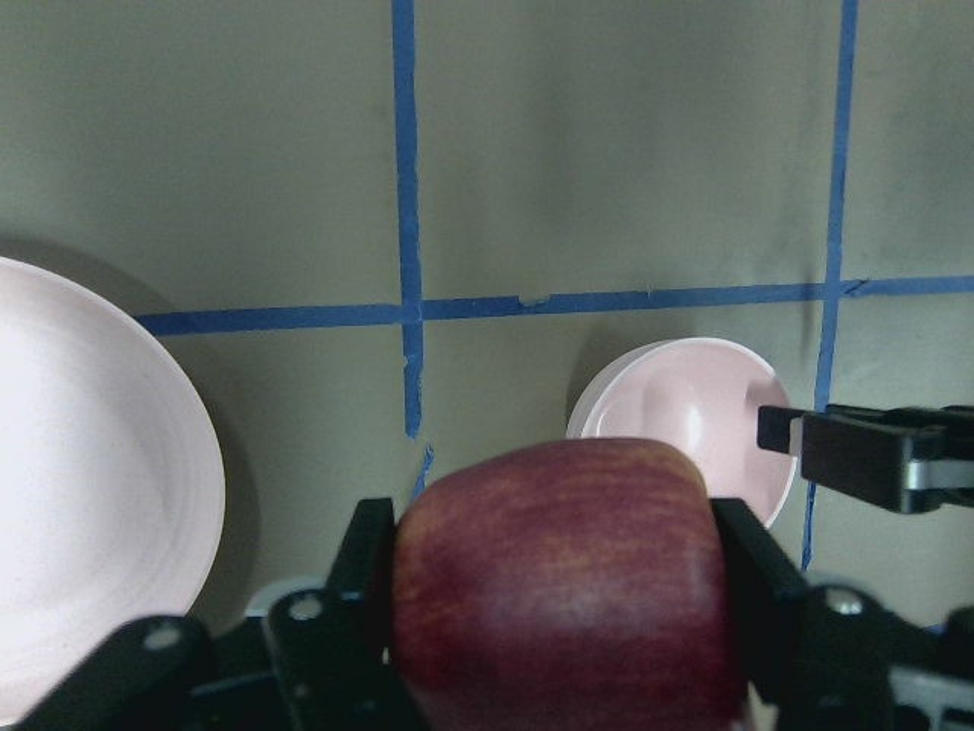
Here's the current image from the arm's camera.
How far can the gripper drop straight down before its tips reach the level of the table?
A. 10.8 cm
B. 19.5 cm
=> B. 19.5 cm
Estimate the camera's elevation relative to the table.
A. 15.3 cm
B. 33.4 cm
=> B. 33.4 cm
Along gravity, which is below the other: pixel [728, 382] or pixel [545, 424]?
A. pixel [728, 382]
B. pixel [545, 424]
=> B. pixel [545, 424]
